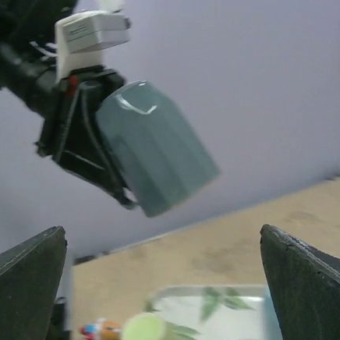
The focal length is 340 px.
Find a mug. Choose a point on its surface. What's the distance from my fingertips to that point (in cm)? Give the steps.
Where the fingertips would meet: pixel (160, 252), depth ≈ 14.8 cm
Mug: pixel (158, 148), depth ≈ 28.7 cm
Ahead = object depth − fingertip depth = 28.7 − 14.8 = 13.9 cm
Right of the fingertips ≈ -0.3 cm
Down from the fingertips ≈ -6.3 cm
Distance = √(ahead² + right² + down²) = √(13.9² + (-0.3)² + (-6.3)²) = 15.3 cm
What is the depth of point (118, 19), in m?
0.290
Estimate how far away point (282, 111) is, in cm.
80.5
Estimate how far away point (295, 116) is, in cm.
81.7
